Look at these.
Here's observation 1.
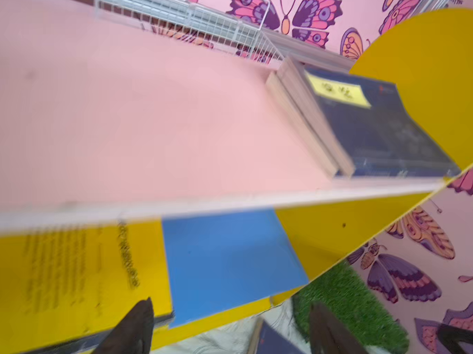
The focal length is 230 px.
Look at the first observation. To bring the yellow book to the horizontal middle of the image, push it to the right.
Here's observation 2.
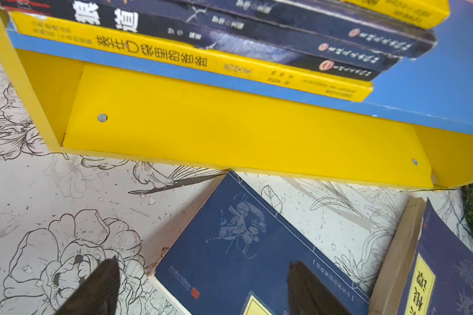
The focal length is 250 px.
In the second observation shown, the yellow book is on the left.
